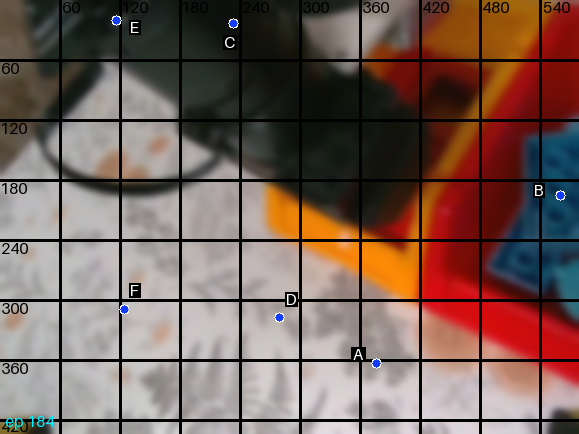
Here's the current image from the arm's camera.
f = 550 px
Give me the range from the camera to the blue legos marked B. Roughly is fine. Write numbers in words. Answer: Twenty-eight centimetres
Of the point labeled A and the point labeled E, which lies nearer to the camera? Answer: The point labeled E
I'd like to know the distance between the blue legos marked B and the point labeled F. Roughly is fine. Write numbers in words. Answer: Thirty-three centimetres
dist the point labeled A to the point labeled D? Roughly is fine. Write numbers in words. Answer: Eight centimetres
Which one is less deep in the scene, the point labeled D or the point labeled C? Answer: The point labeled C
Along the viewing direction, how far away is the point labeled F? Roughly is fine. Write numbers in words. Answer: Forty-four centimetres
